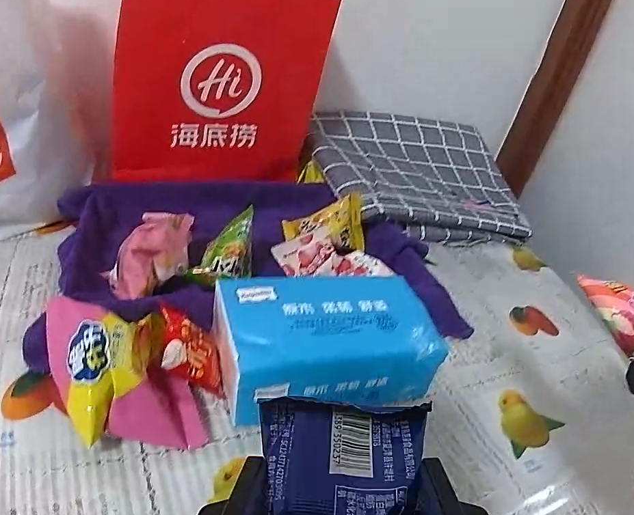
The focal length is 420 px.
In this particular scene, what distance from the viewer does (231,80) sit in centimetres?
41.7

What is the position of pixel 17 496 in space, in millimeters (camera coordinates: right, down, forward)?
(-187, 128, 175)

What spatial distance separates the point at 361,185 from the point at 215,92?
19.7 centimetres

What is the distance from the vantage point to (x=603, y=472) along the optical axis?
27.5 centimetres

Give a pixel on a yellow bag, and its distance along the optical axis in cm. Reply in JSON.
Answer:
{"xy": [103, 373], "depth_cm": 21.2}

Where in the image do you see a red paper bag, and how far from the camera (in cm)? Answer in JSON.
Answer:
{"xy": [219, 86], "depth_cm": 41.5}

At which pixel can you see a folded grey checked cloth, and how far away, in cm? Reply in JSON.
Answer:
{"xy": [411, 175], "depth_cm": 56.9}

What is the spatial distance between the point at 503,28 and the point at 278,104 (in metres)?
0.443

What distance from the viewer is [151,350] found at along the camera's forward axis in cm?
25.7

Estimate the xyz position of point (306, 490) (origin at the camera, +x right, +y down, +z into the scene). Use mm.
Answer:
(-3, 58, 93)

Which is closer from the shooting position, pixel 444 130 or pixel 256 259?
pixel 256 259

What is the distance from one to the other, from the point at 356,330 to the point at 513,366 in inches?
7.84

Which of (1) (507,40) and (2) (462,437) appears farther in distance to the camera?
(1) (507,40)

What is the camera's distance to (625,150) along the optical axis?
563 mm

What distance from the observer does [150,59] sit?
369 millimetres

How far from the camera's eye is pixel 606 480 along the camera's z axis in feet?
0.882

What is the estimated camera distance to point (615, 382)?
1.259 ft

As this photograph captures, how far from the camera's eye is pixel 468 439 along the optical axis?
28.5 cm

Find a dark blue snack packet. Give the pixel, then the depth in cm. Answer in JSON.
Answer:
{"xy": [342, 489], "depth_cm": 9.4}

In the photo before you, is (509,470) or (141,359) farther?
(509,470)

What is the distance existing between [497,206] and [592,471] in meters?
0.429

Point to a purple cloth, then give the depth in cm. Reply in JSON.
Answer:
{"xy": [274, 209], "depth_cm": 49.7}

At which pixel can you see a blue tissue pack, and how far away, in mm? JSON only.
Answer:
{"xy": [329, 345], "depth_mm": 258}
